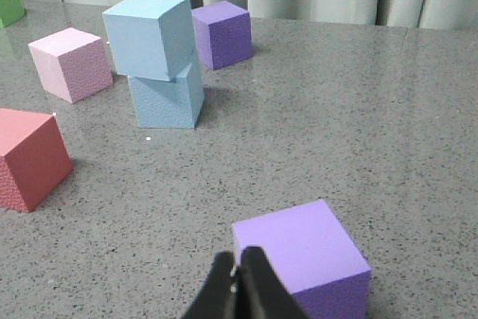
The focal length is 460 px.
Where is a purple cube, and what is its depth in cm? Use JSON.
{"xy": [302, 264], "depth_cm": 25.3}
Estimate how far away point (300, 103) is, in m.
0.507
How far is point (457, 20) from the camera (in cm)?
63.8
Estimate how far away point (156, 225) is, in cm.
37.1
